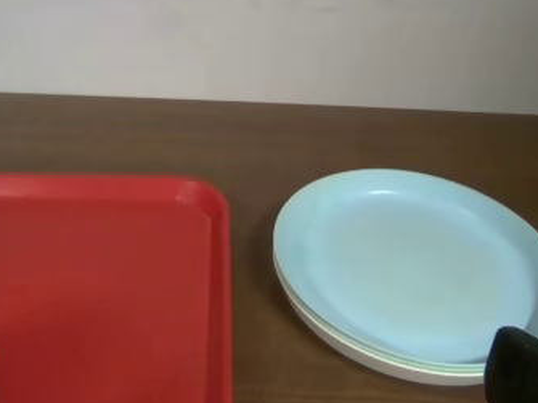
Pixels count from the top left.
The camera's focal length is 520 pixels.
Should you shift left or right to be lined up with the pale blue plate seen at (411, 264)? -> right
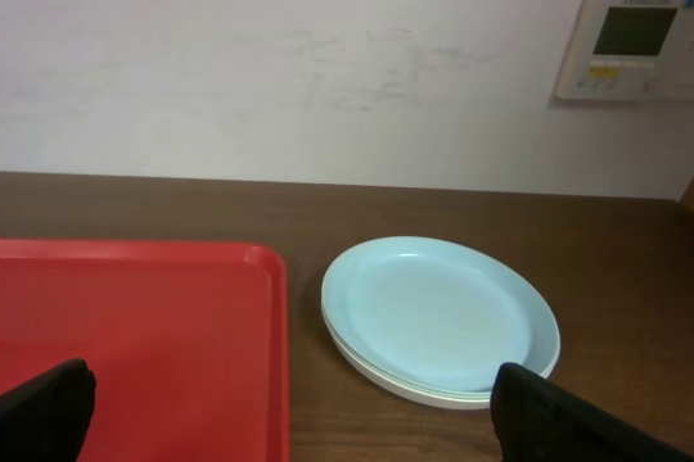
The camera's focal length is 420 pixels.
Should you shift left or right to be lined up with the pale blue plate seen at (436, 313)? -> right
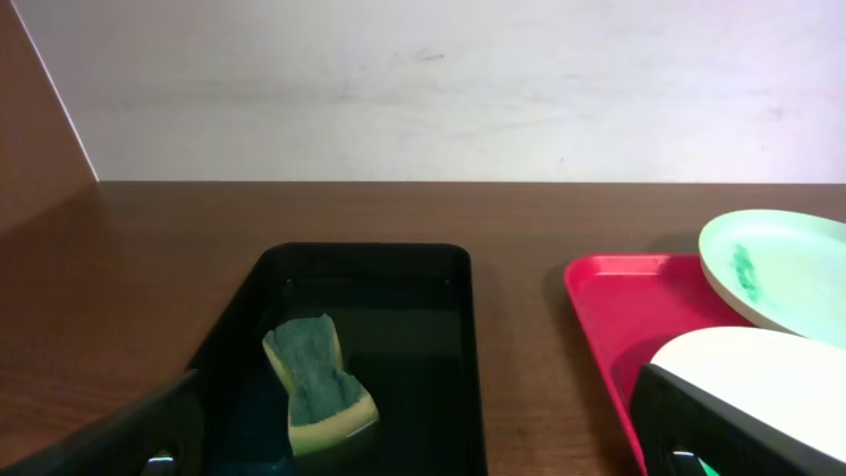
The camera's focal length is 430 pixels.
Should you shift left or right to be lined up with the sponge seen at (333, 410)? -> left
